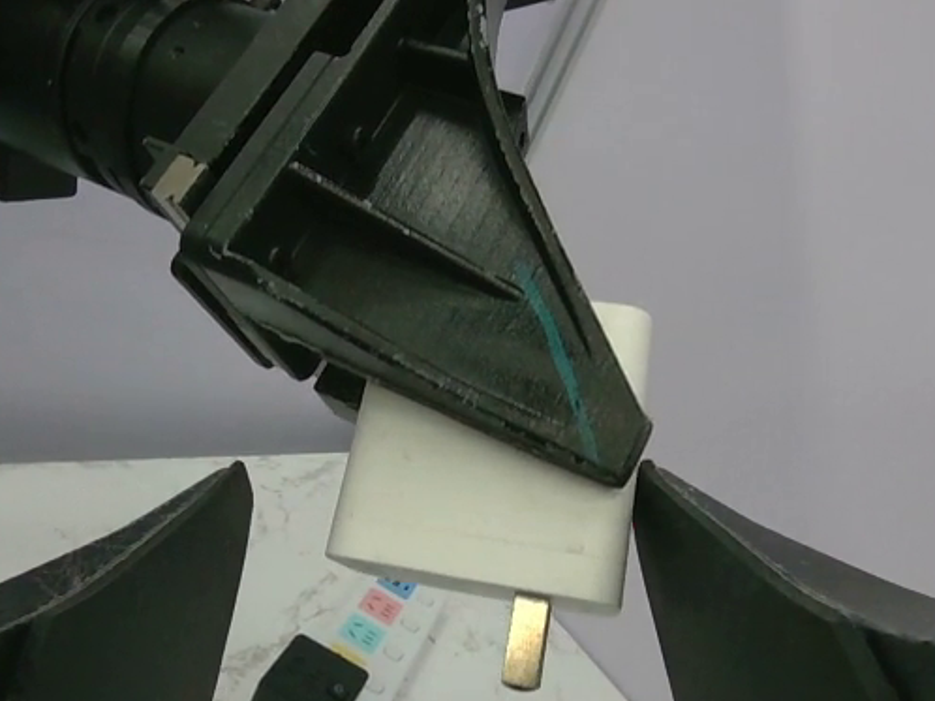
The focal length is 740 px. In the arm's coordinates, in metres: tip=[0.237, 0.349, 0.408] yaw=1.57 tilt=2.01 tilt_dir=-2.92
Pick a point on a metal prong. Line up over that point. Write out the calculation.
Metal prong: pixel (530, 613)
Spot straight below the gripper: (439, 491)
Gap right in the image ≈ 0.017 m
Gap up in the image ≈ -0.028 m
Image right, in the arm's axes = (cos(yaw), sin(yaw)) = (cos(1.57), sin(1.57)) = (0.001, 1.000)
Image up, in the arm's axes = (-sin(yaw), cos(yaw)) = (-1.000, 0.001)
Move = gap right * image right + gap up * image up = 0.017 * (0.001, 1.000) + (-0.028) * (-1.000, 0.001) = (0.028, 0.017) m
Goal = tip + move = (0.237, 0.349) + (0.028, 0.017) = (0.265, 0.366) m
Length of the move = sqrt(0.028^2 + 0.017^2) = 0.033 m
Lined up already (within 0.02 m)? 0.033 >= 0.02, so no
